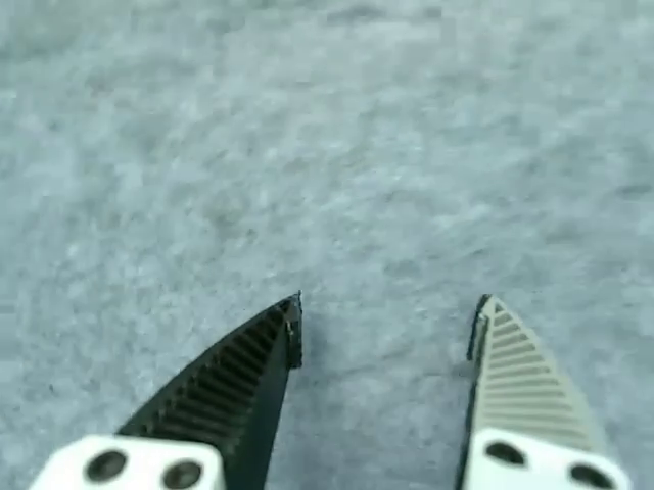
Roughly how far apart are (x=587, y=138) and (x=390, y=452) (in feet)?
0.329

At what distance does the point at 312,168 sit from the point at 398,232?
0.091 feet

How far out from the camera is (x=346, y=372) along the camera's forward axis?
13.1 cm

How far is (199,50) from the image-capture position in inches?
4.57

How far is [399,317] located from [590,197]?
5.6 cm

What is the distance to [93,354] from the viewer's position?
0.140 metres

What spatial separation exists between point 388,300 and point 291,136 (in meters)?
0.051

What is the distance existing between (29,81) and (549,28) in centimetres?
13.1

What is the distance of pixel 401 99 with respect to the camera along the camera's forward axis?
11.3cm

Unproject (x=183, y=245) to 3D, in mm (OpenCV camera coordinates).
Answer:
(-40, 0, 128)

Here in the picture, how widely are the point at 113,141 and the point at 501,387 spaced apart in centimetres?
11.1

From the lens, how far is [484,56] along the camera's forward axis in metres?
0.109

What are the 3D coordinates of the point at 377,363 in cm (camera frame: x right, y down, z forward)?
(1.4, 3.3, 13.0)

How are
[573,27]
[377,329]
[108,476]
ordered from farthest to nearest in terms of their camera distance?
[377,329]
[573,27]
[108,476]

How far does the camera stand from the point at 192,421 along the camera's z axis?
0.275 feet

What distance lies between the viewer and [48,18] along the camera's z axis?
0.119 meters

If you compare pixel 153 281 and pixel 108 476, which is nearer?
pixel 108 476

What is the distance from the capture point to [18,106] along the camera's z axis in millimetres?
125

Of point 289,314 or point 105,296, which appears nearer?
point 289,314

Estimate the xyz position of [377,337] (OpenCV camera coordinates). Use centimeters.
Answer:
(1.4, 2.5, 12.8)

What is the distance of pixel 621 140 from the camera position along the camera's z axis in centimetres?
11.0

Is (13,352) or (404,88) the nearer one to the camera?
(404,88)

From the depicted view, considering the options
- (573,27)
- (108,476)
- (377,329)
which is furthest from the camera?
(377,329)
